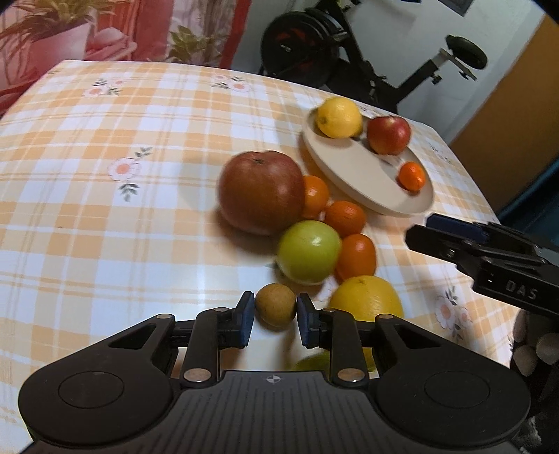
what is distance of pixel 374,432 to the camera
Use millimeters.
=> 39 millimeters
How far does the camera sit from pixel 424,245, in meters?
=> 0.160 meters
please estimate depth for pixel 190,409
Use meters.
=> 0.047 meters
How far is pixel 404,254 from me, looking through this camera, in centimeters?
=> 25.6 centimeters
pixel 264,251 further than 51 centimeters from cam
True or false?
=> False
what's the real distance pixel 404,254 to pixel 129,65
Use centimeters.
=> 48.7 centimeters
